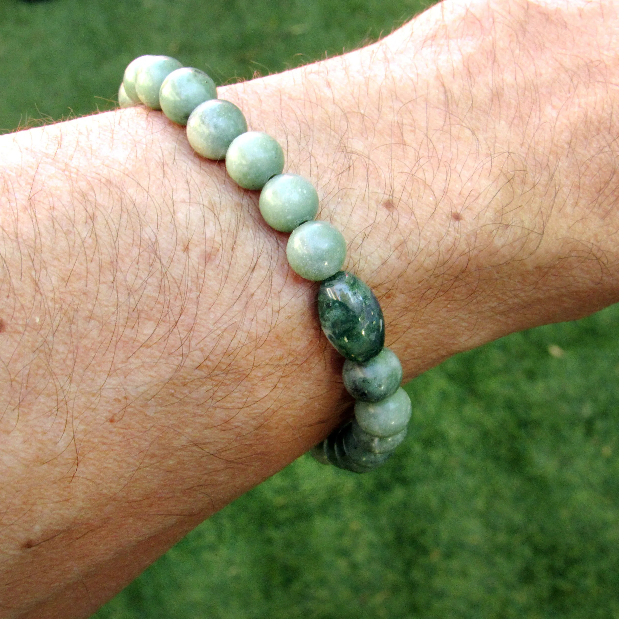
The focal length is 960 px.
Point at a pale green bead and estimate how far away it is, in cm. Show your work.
Location: (373, 377)
Opposite edges: (344, 386), (401, 366)
Span in pixels = sqrt((401 - 344)^2 + (386 - 366)^2) = 60 px
Actual span ≈ 1.0 cm
Depth = focal length * actual span / span in pixels = 960 * 1.0 / 60 = 16.0 cm
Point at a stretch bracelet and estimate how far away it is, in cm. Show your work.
Location: (304, 253)
Opposite edges: (164, 56), (403, 439)
Span in pixels = sqrt((403 - 164)^2 + (439 - 56)^2) = 451 px
Actual span ≈ 7.4 cm
Depth = focal length * actual span / span in pixels = 960 * 7.4 / 451 = 15.8 cm
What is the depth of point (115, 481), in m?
0.15
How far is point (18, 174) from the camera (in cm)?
15.3
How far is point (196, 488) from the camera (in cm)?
16.0
